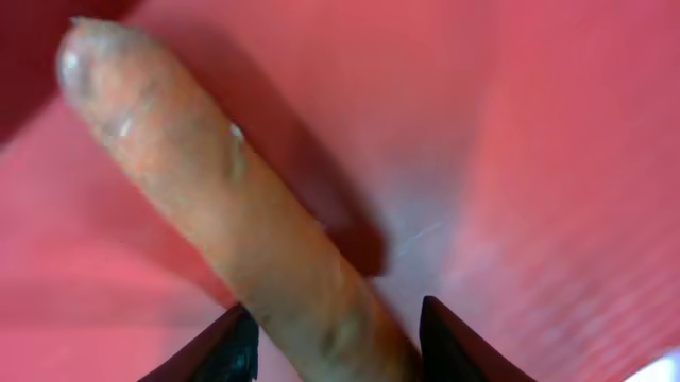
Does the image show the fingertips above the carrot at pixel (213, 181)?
No
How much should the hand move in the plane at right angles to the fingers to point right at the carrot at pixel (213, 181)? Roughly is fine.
Left 2 cm, up 5 cm
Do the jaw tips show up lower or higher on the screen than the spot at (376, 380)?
Higher
